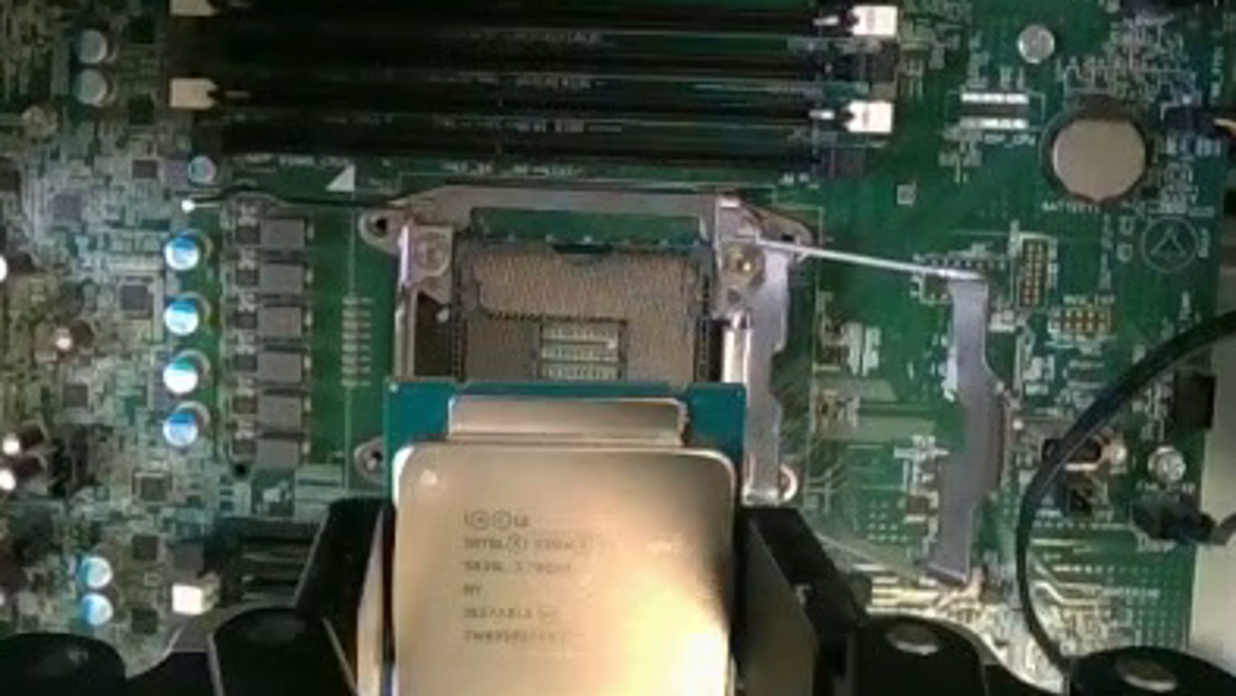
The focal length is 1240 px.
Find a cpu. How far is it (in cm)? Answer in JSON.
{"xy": [550, 597], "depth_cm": 14.2}
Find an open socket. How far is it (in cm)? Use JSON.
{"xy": [572, 302], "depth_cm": 28.0}
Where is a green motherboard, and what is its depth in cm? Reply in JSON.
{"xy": [61, 214], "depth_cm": 29.3}
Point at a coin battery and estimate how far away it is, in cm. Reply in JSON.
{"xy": [1093, 155], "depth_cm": 27.1}
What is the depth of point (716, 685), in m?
0.141
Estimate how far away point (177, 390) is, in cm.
28.5
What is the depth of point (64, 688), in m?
0.098
